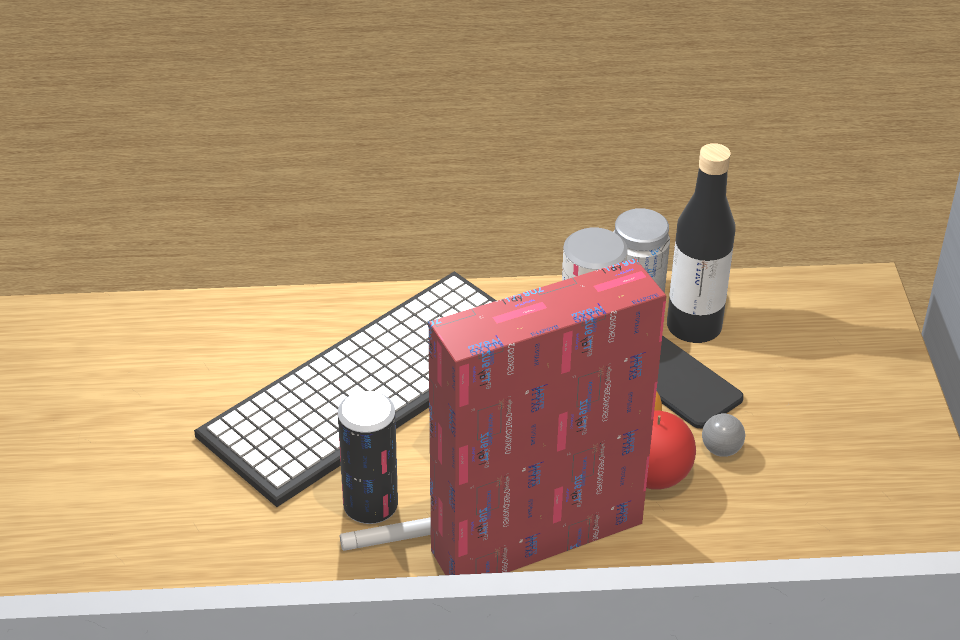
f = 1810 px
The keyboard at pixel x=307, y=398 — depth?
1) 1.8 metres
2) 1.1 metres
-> 1
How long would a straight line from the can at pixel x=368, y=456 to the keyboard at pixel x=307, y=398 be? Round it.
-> 0.2 metres.
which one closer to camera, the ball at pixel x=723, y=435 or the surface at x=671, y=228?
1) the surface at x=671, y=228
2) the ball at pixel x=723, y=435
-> 2
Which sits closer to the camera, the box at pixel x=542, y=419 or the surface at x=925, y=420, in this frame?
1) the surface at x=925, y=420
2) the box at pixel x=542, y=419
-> 2
